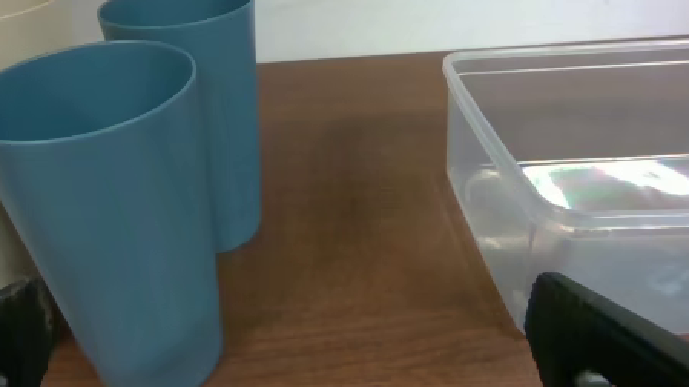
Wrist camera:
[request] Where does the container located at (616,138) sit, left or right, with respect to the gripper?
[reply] Right
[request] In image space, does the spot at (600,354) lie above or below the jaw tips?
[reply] Below
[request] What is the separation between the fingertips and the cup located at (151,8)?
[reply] Roughly 27.6 cm
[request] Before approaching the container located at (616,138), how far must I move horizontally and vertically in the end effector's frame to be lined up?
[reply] 25.6 cm right; 11.1 cm down
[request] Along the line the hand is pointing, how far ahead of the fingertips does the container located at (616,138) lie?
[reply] Roughly 27.9 cm
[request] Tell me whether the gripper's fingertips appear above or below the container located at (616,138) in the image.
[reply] Below
